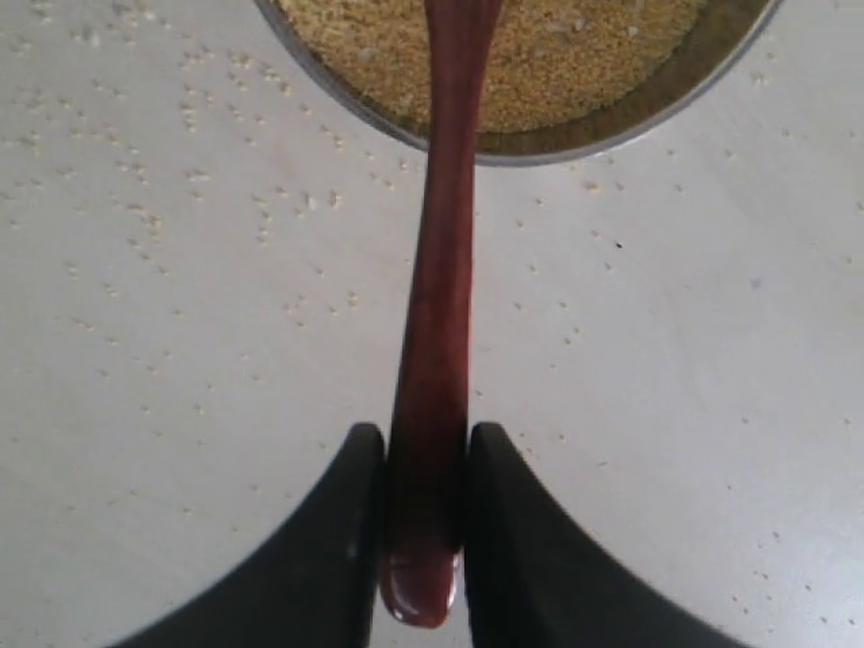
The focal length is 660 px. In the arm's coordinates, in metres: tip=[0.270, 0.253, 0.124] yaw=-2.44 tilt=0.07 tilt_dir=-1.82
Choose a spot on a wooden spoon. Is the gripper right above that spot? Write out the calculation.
Wooden spoon: at (429, 411)
Going straight down, the gripper lands at: (426, 472)
Offset right in the image ≈ 0.000 m
Offset up in the image ≈ 0.017 m
Image right, in the arm's axes = (cos(yaw), sin(yaw)) = (cos(-2.44), sin(-2.44)) = (-0.764, -0.645)
Image up, in the arm's axes = (-sin(yaw), cos(yaw)) = (0.645, -0.764)
Move = offset right * image right + offset up * image up = 0.000 * (-0.764, -0.645) + 0.017 * (0.645, -0.764) = (0.011, -0.013) m
Goal = tip + move = (0.270, 0.253) + (0.011, -0.013) = (0.281, 0.240) m
Length of the move = sqrt(0.011^2 + (-0.013)^2) = 0.017 m
Lined up (within 0.02 m)? 0.017 < 0.02, so yes
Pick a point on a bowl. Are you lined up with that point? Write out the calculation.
Bowl: at (726, 27)
Going straight down, the gripper lands at: (426, 472)
Offset right in the image ≈ 0.078 m
Offset up in the image ≈ 0.080 m
Image right, in the arm's axes = (cos(yaw), sin(yaw)) = (cos(-2.44), sin(-2.44)) = (-0.764, -0.645)
Image up, in the arm's axes = (-sin(yaw), cos(yaw)) = (0.645, -0.764)
Move = offset right * image right + offset up * image up = 0.078 * (-0.764, -0.645) + 0.080 * (0.645, -0.764) = (-0.008, -0.111) m
Goal = tip + move = (0.270, 0.253) + (-0.008, -0.111) = (0.262, 0.142) m
Length of the move = sqrt((-0.008)^2 + (-0.111)^2) = 0.111 m
Lined up (within 0.02 m)? 0.111 >= 0.02, so no
